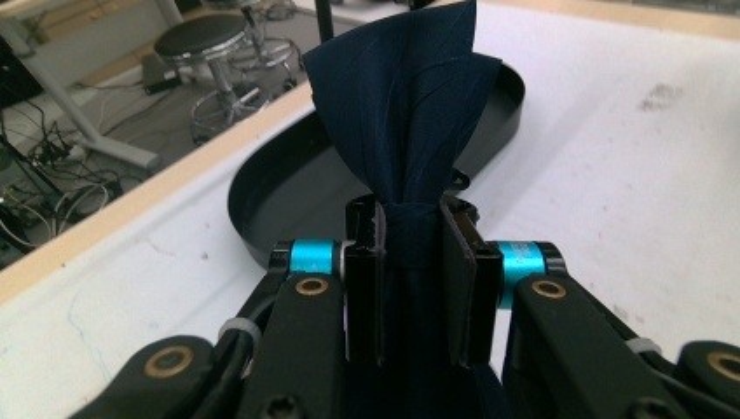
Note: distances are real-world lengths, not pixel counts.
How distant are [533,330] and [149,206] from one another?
38.5 cm

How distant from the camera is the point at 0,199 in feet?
3.872

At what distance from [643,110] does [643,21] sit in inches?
8.63

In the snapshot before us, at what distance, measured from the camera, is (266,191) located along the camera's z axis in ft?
1.092

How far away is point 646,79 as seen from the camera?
0.372 meters

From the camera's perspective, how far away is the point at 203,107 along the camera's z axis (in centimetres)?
164.9

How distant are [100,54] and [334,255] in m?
1.882

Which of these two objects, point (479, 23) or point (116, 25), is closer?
point (479, 23)

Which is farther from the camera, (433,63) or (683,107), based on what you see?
(683,107)

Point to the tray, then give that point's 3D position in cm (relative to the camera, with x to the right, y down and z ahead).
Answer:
(288, 191), at (-7.1, -1.6, 33.1)

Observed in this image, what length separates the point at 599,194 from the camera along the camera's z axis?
0.283 m

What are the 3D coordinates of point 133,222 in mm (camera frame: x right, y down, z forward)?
(-209, 11, 332)

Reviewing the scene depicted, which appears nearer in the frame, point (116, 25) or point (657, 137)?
point (657, 137)

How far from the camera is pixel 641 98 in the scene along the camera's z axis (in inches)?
13.94

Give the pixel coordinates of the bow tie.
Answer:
[405,105]

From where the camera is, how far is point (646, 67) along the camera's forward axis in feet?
1.271

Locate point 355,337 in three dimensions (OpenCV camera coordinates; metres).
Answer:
(-0.003, 0.027, 0.081)

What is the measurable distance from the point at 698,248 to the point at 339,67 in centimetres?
27.4

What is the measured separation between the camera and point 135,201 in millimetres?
377
